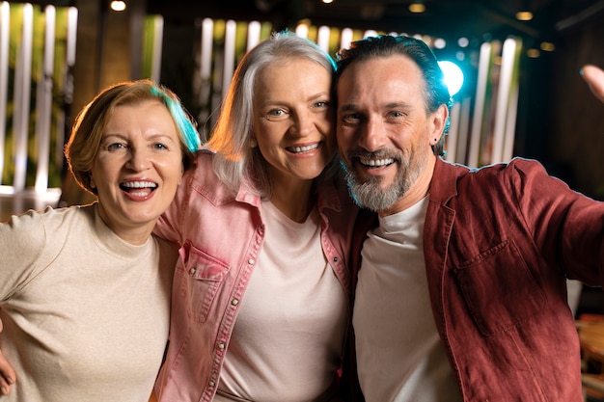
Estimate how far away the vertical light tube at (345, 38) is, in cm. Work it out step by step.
Endpoints: (347, 27), (345, 48)
Real size: about 35.0 cm
Size in the image = sqrt((347 - 345)^2 + (48 - 27)^2) = 21 px
Focal length: about 590 px
Depth = focal length * real size / size in the image = 590 * 35.0 / 21 = 983.3 cm
